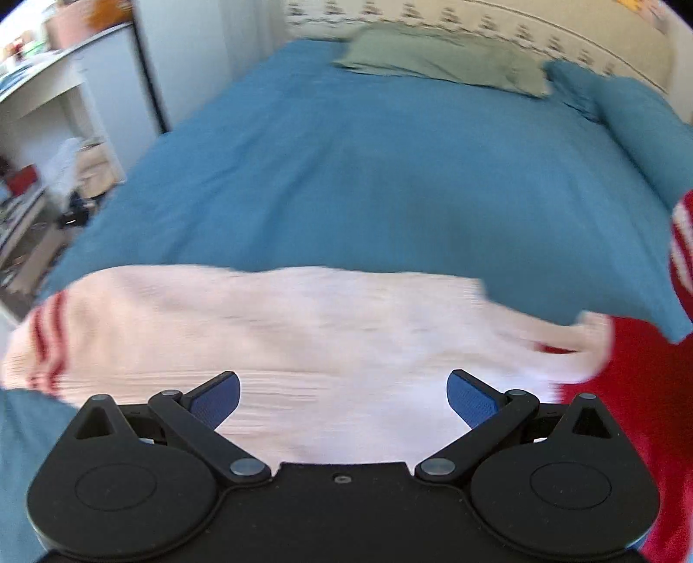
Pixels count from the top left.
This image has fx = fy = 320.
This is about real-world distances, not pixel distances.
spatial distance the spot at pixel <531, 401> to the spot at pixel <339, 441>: 18.0 centimeters
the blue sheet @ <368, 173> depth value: 45.7 centimeters
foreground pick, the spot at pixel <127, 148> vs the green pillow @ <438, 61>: the spot at pixel <127, 148>
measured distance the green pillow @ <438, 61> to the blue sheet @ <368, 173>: 64.0 centimeters
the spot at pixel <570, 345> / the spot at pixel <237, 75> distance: 139.6 centimeters
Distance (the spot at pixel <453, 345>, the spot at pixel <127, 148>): 81.3 centimeters
